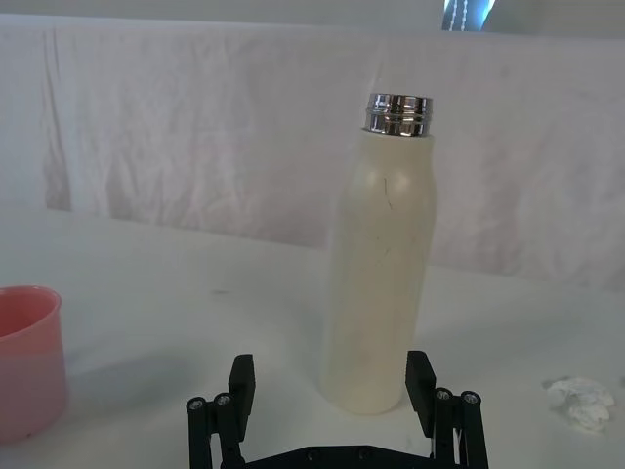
closer one? the small crumpled white scrap @ (583, 403) / the surface at (39, 444)
Answer:
surface at (39, 444)
depth from camera for the surface at (396, 435)
Measure in metres. Just the number.
Answer:
0.271
Depth estimate for the surface at (271, 288), please. Measure in metres. Just the number.
Answer:
0.457
